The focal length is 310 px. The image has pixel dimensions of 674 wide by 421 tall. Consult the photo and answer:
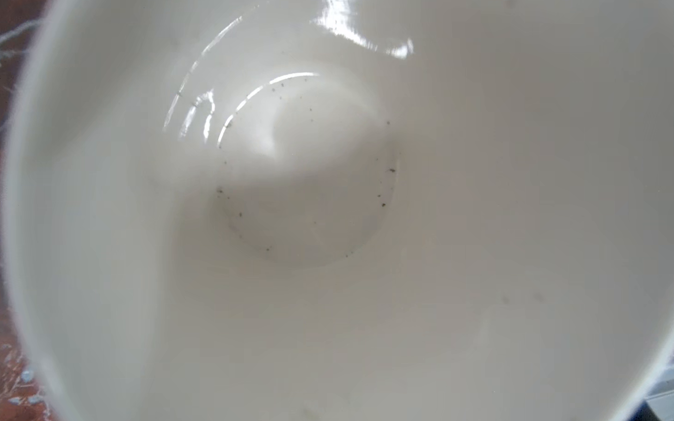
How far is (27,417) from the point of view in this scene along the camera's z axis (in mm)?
114

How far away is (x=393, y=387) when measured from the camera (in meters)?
0.083

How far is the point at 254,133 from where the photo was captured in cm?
10.8

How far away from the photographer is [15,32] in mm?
88

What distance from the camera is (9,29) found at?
8.8 cm

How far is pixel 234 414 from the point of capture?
7.1 centimetres

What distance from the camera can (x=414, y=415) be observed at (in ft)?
0.246

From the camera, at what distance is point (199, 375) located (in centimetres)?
7.4

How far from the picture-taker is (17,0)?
87 mm
